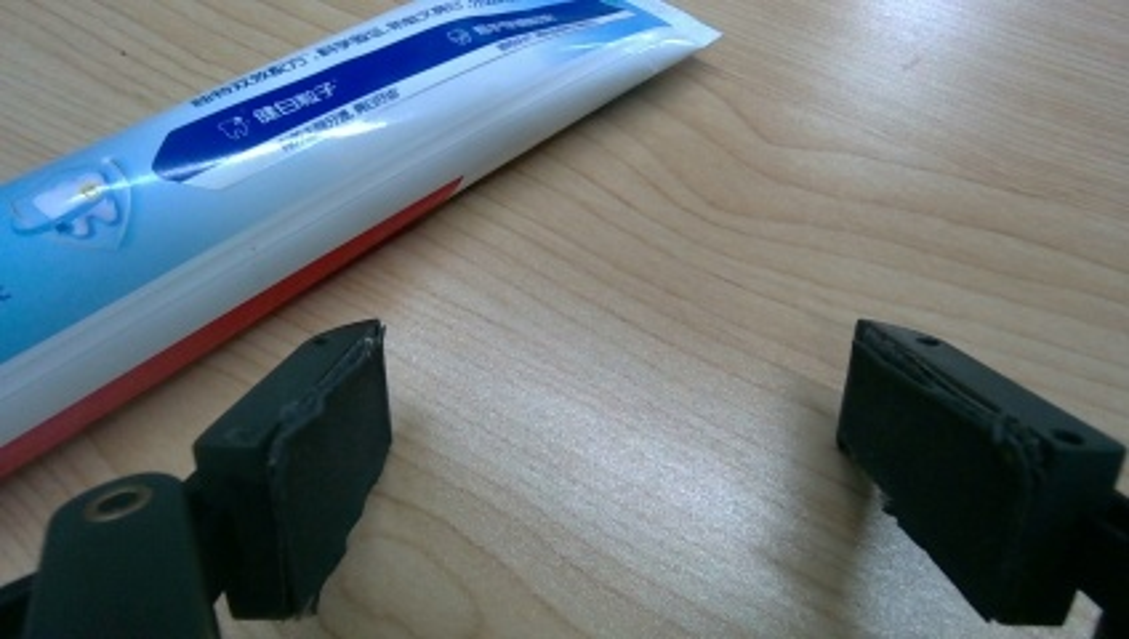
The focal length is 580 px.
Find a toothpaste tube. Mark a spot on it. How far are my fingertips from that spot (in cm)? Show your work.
Where the fingertips would meet: at (609, 352), depth ~ 11.2 cm
Toothpaste tube: at (264, 147), depth ~ 9.8 cm
Forward = object depth - fingertip depth = 9.8 - 11.2 = -1.4 cm
Right of the fingertips ~ -6.0 cm
Down from the fingertips ~ -3.6 cm
Distance = sqrt(forward**2 + right**2 + down**2) = sqrt((-1.4)**2 + (-6.0)**2 + (-3.6)**2) = 7.1 cm
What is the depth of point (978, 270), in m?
0.120
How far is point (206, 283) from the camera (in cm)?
9.6
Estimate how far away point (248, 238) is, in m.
0.098
